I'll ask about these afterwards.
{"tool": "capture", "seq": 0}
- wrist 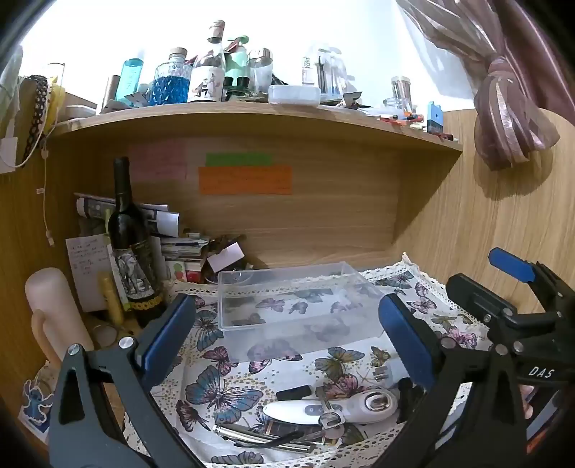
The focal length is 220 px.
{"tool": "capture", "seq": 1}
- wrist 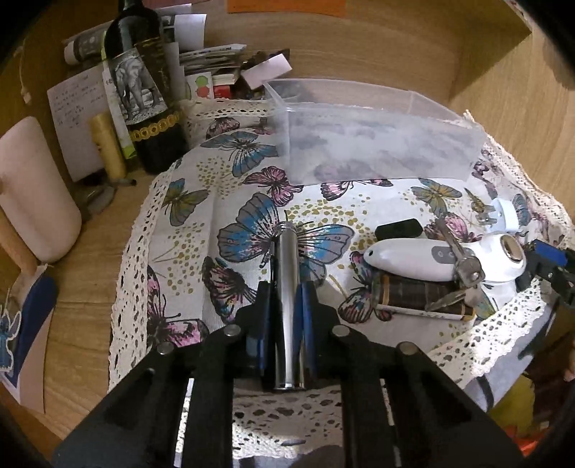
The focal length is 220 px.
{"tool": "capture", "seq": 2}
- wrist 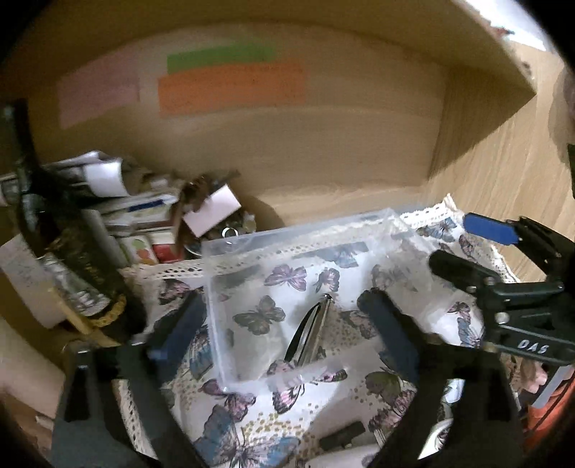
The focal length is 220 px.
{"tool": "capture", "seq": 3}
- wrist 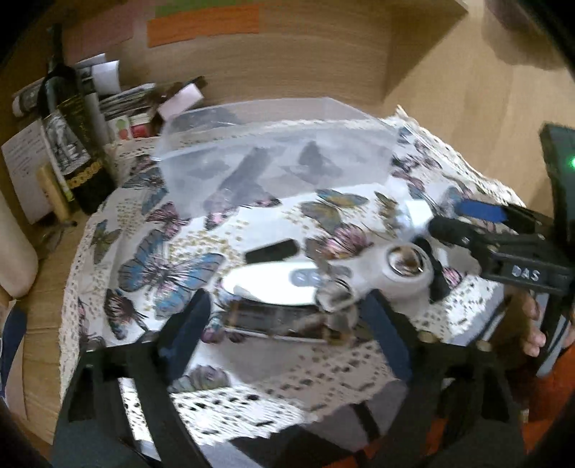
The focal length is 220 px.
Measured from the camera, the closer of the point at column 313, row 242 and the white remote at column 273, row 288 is the white remote at column 273, row 288.
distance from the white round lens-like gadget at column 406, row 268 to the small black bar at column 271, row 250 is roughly 11cm
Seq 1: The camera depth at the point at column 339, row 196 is 19cm.
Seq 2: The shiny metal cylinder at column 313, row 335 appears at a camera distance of 22cm.
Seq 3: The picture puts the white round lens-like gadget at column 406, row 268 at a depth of 13cm.
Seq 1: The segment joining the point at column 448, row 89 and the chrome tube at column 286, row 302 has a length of 62cm.
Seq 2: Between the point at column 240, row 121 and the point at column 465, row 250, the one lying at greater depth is the point at column 465, row 250.
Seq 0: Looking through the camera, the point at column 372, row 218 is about 57cm away.
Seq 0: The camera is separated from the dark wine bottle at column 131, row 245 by 27cm.
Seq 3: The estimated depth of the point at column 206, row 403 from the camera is 9cm.
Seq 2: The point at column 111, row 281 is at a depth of 17cm.
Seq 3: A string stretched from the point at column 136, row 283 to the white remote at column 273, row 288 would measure 12cm.
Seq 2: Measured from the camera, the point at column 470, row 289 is 9cm away.
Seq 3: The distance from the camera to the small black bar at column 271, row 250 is 18cm.
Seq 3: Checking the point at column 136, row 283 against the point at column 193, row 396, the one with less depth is the point at column 193, row 396.
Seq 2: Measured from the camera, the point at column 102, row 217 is 18cm away.
